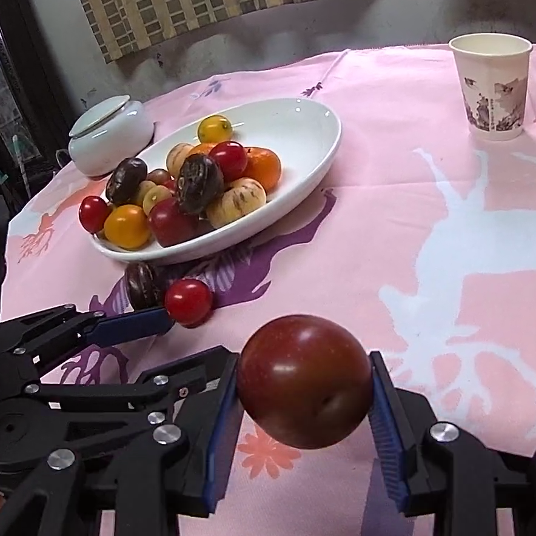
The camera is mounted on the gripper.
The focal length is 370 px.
Which way does the dark fruit @ x=304, y=369 slide in the picture if it's pulled away from the yellow fruit @ x=216, y=128, right or left?
Answer:
right
Suppose someone rolled the yellow fruit @ x=216, y=128 directly at the dark fruit @ x=304, y=369. Would it head toward the right or left of the photo?
Answer:
right
